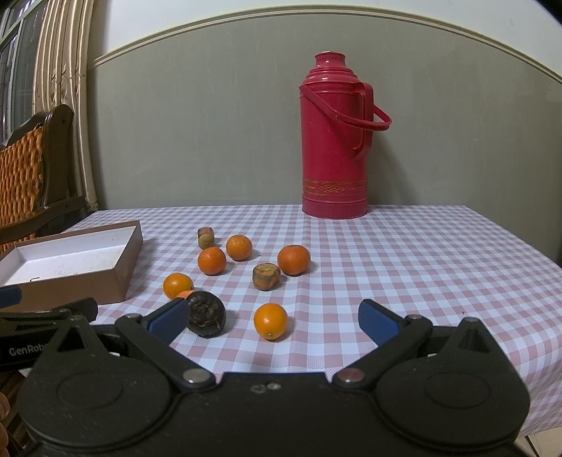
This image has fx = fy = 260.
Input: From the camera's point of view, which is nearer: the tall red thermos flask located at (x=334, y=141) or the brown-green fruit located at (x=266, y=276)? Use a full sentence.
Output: Looking at the tall red thermos flask located at (x=334, y=141) and the brown-green fruit located at (x=266, y=276), what sits nearer the lens is the brown-green fruit.
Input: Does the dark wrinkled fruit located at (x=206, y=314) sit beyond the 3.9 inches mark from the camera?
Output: Yes.
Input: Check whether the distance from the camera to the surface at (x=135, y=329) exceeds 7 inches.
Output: No.
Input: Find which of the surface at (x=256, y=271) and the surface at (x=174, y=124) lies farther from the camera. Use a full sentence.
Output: Of the surface at (x=256, y=271) and the surface at (x=174, y=124), the camera is farther from the surface at (x=174, y=124).
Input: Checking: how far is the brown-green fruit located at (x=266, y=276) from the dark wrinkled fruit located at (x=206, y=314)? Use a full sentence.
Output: The distance separating the brown-green fruit located at (x=266, y=276) and the dark wrinkled fruit located at (x=206, y=314) is roughly 3.6 inches.
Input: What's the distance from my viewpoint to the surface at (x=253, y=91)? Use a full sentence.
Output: The distance from the camera to the surface at (x=253, y=91) is 23.6 inches.
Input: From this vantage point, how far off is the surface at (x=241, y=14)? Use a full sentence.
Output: The depth of the surface at (x=241, y=14) is 20.4 inches.
